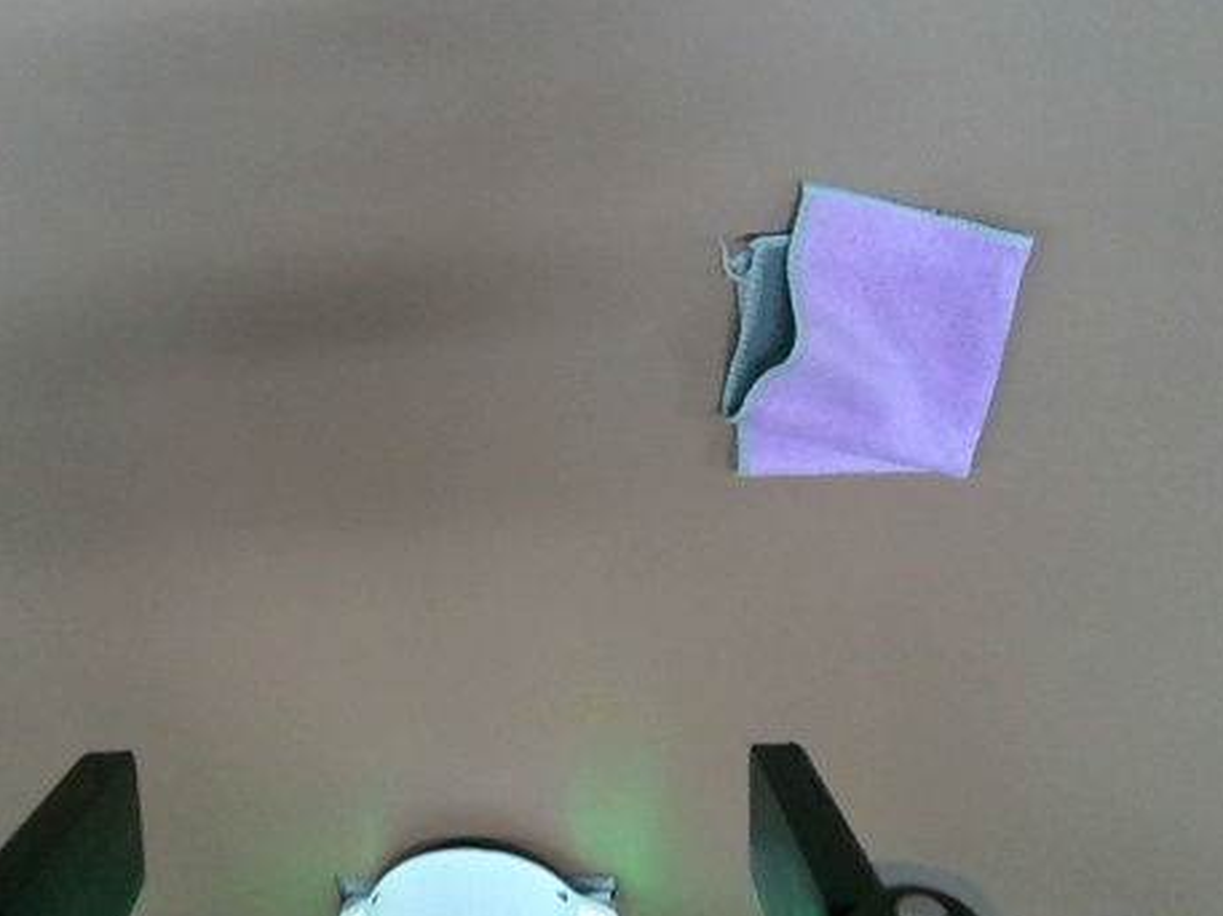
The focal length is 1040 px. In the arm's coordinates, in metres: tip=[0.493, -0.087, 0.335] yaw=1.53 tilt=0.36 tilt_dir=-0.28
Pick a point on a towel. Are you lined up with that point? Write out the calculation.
Towel: pixel (881, 336)
Going straight down, the gripper lands at: (551, 180)
Offset right in the image ≈ 0.157 m
Offset up in the image ≈ -0.074 m
Image right, in the arm's axes = (cos(yaw), sin(yaw)) = (cos(1.53), sin(1.53)) = (0.041, 0.999)
Image up, in the arm's axes = (-sin(yaw), cos(yaw)) = (-0.999, 0.041)
Move = offset right × image right + offset up × image up = 0.157 × (0.041, 0.999) + (-0.074) × (-0.999, 0.041) = (0.080, 0.154) m
New position = tip + move = (0.493, -0.087) + (0.080, 0.154) = (0.573, 0.067) m
Length of the move = √(0.080² + 0.154²) = 0.174 m
Lined up (within 0.02 m)? 0.174 ≥ 0.02, so no
